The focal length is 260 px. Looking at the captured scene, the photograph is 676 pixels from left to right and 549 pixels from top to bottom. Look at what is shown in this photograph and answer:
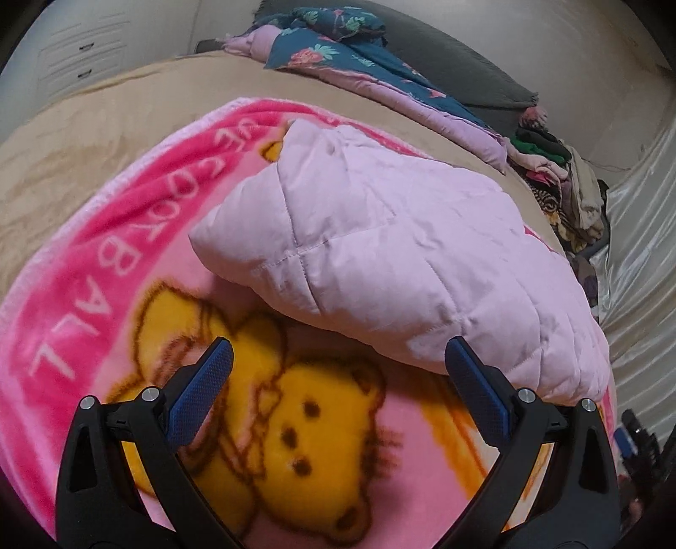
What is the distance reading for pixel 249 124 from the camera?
362 millimetres

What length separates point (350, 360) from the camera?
0.194 m

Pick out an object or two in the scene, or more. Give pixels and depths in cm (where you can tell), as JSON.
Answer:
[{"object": "folded pale pink quilted garment", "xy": [380, 254], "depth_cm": 14.0}, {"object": "bed", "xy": [85, 139]}, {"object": "pink bear-print blanket", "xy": [106, 262]}]

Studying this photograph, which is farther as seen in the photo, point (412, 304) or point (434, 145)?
point (434, 145)

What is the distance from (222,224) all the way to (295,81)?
94.1 cm

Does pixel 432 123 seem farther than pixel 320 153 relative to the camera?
Yes

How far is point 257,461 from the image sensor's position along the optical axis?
124 millimetres

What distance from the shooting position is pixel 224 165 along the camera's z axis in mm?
283

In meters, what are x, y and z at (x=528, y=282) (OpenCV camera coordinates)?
(0.155, 0.011, 0.169)

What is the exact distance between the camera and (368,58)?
95.1cm

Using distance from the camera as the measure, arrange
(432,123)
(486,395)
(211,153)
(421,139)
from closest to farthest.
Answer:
(486,395)
(211,153)
(421,139)
(432,123)

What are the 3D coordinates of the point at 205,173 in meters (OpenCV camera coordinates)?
(-0.153, -0.111, 0.261)

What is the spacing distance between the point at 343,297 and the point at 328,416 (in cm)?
9.2

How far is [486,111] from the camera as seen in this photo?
4.536ft

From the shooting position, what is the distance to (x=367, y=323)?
139 mm

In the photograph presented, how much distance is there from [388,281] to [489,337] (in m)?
0.082

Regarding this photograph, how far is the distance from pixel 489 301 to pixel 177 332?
0.697 feet

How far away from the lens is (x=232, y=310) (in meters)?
0.184
